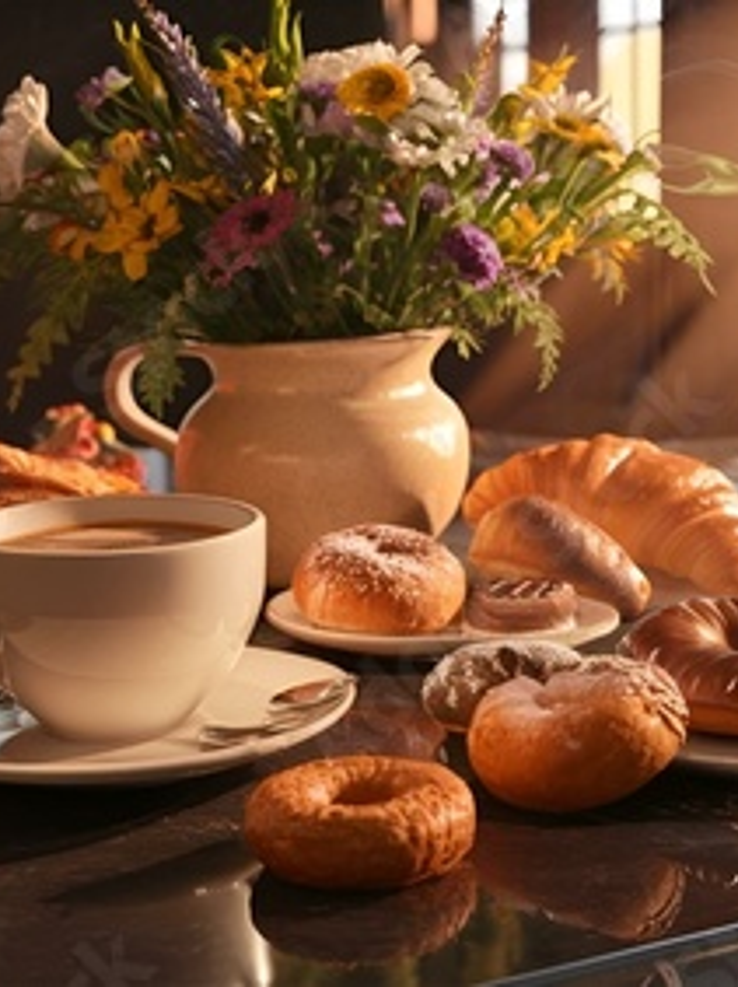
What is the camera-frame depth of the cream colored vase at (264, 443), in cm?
110.2
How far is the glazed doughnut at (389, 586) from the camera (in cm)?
93.1
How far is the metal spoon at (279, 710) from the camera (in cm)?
77.4
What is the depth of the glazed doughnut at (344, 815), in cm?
59.9
